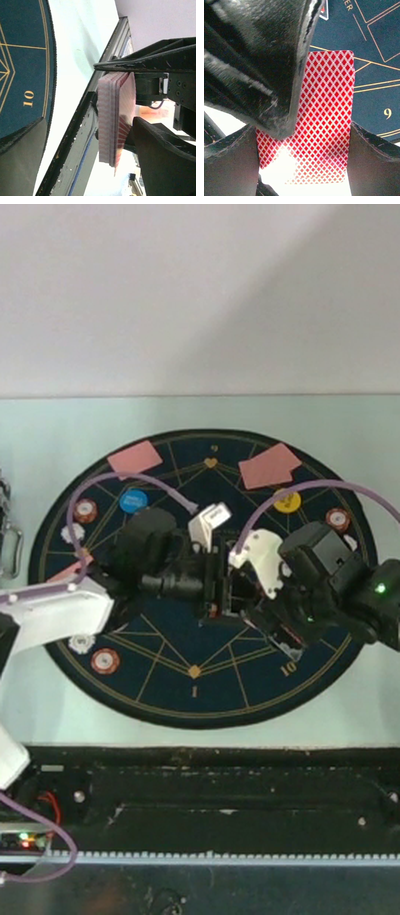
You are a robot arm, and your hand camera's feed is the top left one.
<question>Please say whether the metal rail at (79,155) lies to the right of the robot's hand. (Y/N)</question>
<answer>N.</answer>
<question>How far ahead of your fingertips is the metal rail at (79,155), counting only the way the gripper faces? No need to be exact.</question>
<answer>0.07 m.</answer>
